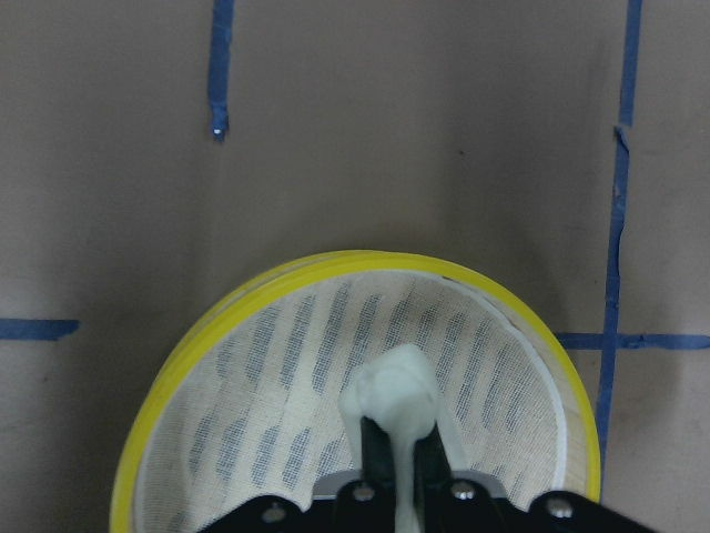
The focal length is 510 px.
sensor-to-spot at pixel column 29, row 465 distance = 9.8 inches
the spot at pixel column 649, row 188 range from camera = 12.6 inches
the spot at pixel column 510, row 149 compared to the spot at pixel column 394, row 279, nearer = the spot at pixel column 394, row 279
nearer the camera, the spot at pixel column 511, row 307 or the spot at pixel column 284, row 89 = the spot at pixel column 511, row 307
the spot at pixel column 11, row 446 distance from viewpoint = 9.7 inches
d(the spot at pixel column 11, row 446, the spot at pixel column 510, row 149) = 11.9 inches
